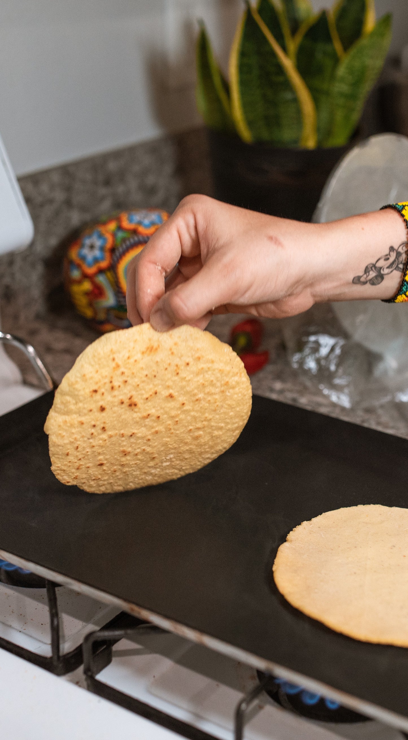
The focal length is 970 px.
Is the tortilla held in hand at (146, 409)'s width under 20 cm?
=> yes
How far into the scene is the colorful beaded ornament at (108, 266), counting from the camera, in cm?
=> 89.1 cm
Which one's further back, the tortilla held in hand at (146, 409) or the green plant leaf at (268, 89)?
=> the green plant leaf
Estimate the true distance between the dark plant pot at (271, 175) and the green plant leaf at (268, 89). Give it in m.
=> 0.080 m
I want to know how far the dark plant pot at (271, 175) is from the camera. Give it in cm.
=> 93.1 cm
